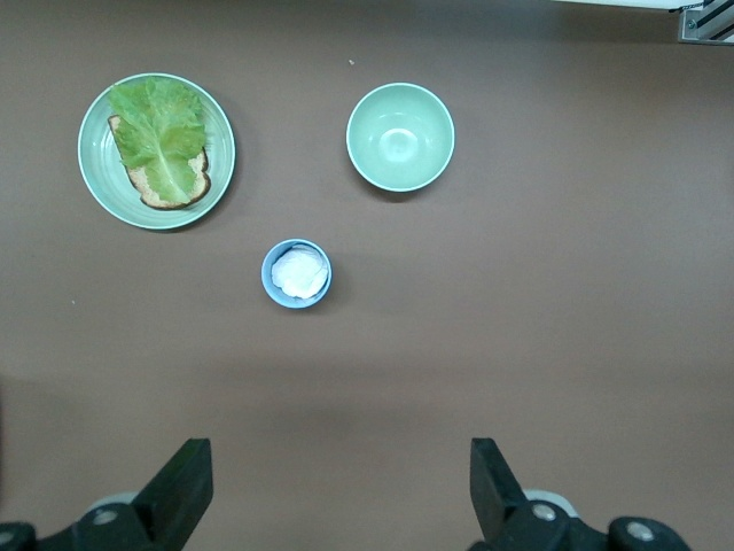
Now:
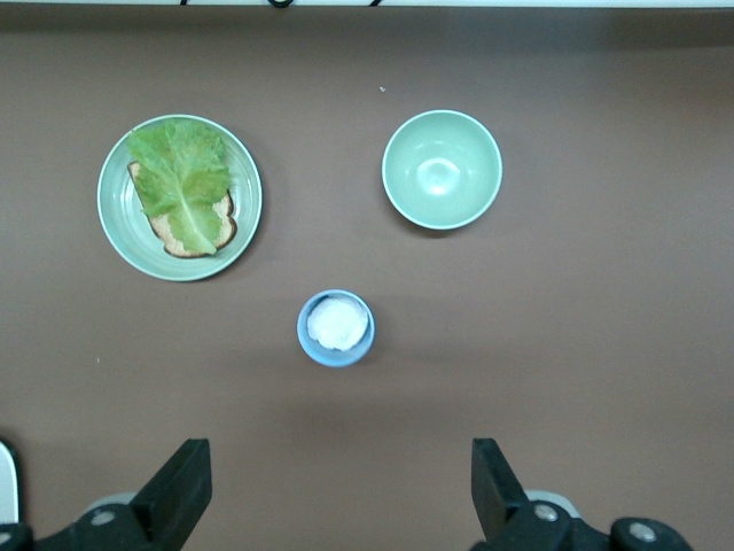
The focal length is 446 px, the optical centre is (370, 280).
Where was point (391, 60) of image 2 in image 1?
[361, 35]
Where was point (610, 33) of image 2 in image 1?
[560, 24]
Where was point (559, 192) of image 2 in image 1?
[507, 165]
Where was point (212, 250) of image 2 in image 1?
[186, 201]
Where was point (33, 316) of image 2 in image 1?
[11, 258]
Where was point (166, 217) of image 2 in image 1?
[144, 169]
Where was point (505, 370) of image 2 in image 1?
[452, 325]
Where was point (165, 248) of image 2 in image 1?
[142, 199]
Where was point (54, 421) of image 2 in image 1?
[29, 358]
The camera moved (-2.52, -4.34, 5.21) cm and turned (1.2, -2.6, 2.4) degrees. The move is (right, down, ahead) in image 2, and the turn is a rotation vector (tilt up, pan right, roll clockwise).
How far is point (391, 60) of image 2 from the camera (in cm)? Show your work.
Same point in image 1: (361, 35)
Lens distortion: small
With the camera's turn undone = (361, 35) rotated by (-1.2, 2.6, -2.4) degrees = (371, 47)
Disparity in x = 371 - 391 = -20 px
Pixels from centre = 371 - 370 = 1 px
Depth = (focal length * move right - pixels from centre * move ahead) / disparity = (446 * (-2.52) - 1 * 5.21) / (-20) = (-1123.92 - 5.21) / (-20) = -1129.13 / (-20) = 56.5 cm
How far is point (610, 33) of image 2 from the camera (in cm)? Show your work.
Same point in image 1: (560, 24)
Lens distortion: small
With the camera's turn undone = (560, 24) rotated by (-1.2, 2.6, -2.4) degrees = (571, 23)
Disparity in x = 571 - 610 = -39 px
Pixels from centre = 571 - 370 = 201 px
Depth = (focal length * move right - pixels from centre * move ahead) / disparity = (446 * (-2.52) - 201 * 5.21) / (-39) = (-1123.92 - 1047.21) / (-39) = -2171.13 / (-39) = 55.7 cm
